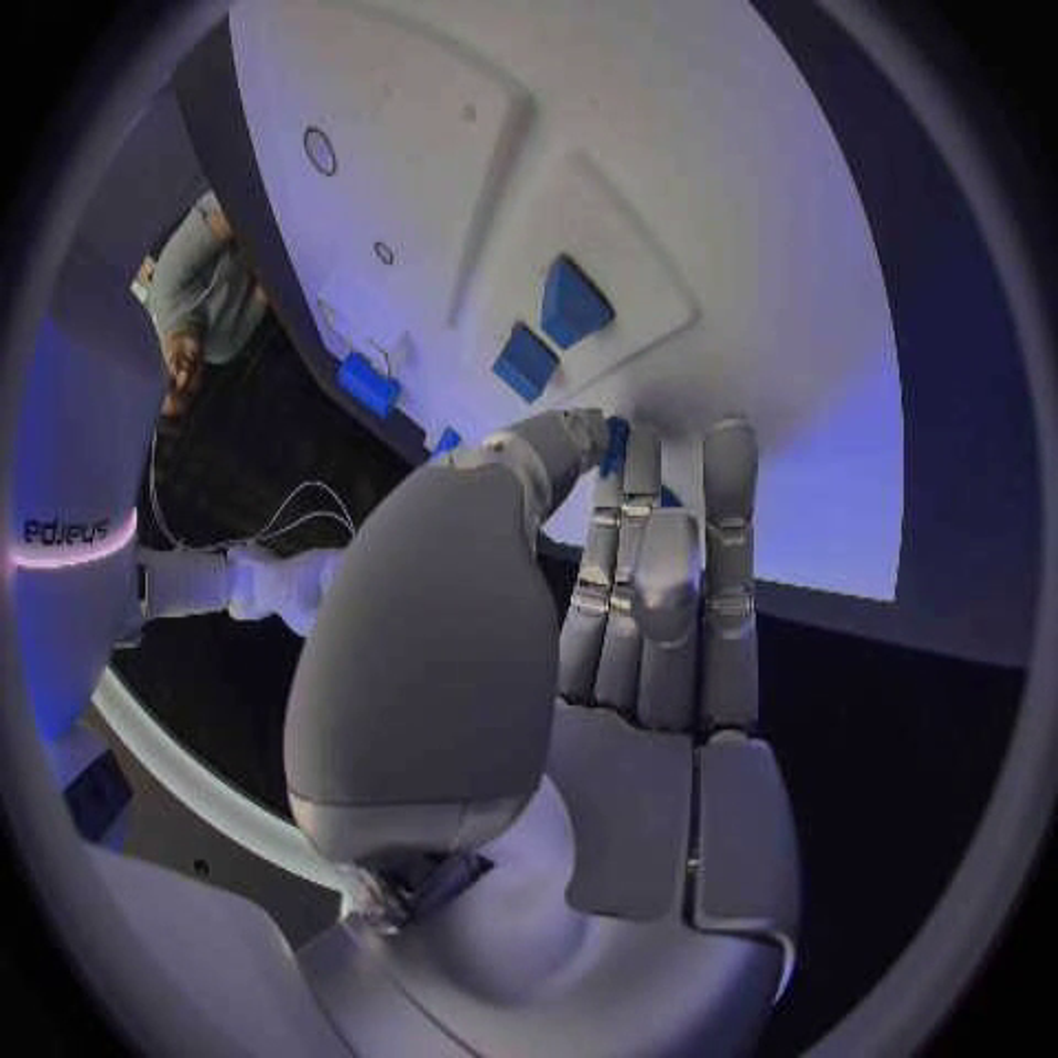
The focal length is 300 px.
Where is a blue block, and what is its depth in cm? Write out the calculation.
Location: (574, 307)
Edges: (545, 279), (590, 331)
Size in pixels = √((590 - 545)² + (331 - 279)²) = 69 px
Actual size ≈ 1.9 cm
Depth = focal length × actual size / size in pixels = 300 × 1.9 / 69 = 8.3 cm
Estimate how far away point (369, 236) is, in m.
0.11
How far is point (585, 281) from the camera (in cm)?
7.9
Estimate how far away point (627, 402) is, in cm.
12.6
